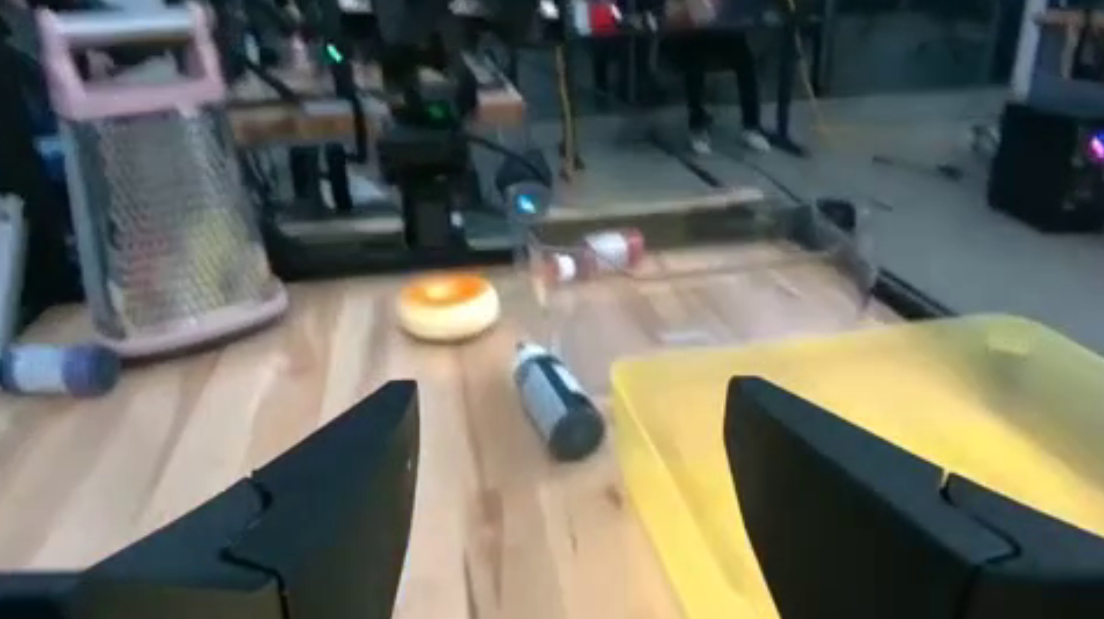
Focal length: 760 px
**Across the image, toward the yellow tray near x=977, y=390, which way does the orange doughnut near x=446, y=300 need to go? Left or right?**
right

**Given a 0.11 metres finger opening, is the orange doughnut near x=446, y=300 narrow enough?**
yes

